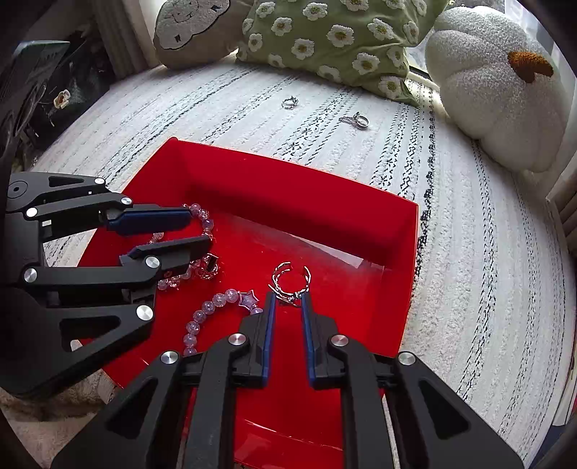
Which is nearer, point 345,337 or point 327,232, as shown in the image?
point 345,337

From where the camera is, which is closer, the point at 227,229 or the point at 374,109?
the point at 227,229

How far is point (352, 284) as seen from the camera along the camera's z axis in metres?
0.157

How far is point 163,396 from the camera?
4.5cm

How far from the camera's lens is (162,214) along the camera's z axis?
121 mm

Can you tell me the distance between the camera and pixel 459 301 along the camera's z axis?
14.7cm

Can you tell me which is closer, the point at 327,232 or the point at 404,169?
the point at 327,232

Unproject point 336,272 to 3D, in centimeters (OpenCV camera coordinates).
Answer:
(3.7, 2.5, 16.2)

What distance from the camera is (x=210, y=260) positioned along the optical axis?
0.162 m

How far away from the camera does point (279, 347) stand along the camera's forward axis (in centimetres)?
13.8

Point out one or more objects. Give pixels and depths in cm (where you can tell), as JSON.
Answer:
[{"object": "tray floor", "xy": [343, 288], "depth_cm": 15.6}, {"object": "twisted silver ring", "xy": [290, 281]}]

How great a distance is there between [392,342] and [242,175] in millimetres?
156

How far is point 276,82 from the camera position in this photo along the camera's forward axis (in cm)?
32.3

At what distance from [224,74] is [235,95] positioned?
0.135 meters

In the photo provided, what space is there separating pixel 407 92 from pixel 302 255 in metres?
0.389

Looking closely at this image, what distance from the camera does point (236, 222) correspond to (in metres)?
0.183

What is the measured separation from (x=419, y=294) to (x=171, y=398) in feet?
0.584

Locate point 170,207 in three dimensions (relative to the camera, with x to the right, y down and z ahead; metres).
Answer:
(-0.074, -0.020, 0.128)
